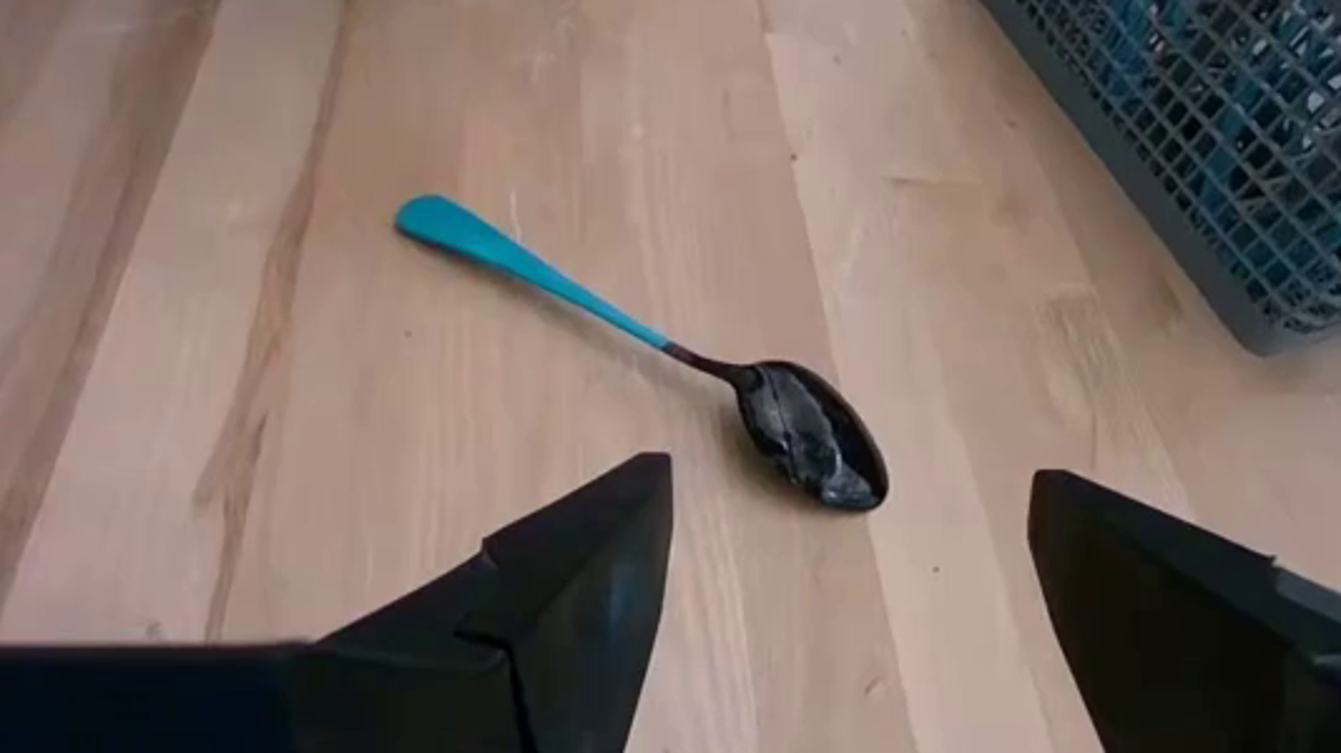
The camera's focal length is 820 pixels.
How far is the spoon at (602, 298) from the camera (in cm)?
29.1
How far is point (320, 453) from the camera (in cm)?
23.8
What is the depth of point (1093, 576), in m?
0.088
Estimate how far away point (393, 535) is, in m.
0.231
